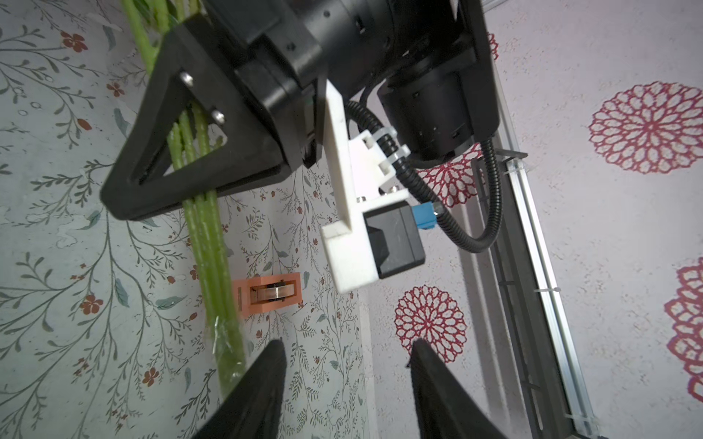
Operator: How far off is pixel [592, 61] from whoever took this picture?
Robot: The depth is 52.1 centimeters.
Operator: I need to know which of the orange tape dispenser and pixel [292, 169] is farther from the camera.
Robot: The orange tape dispenser.
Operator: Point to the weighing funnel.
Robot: I don't see any weighing funnel in this image.
